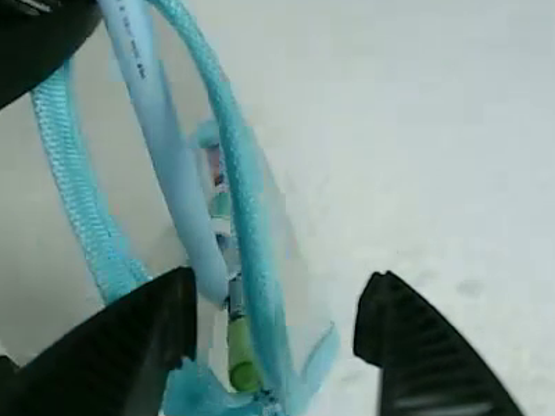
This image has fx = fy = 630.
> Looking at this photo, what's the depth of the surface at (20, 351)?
15.7 inches.
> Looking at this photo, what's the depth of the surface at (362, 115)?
20.0 inches.
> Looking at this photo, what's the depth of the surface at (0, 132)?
19.9 inches.
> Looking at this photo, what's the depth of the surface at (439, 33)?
22.0 inches.
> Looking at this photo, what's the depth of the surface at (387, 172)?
18.7 inches.
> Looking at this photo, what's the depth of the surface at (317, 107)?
20.2 inches.
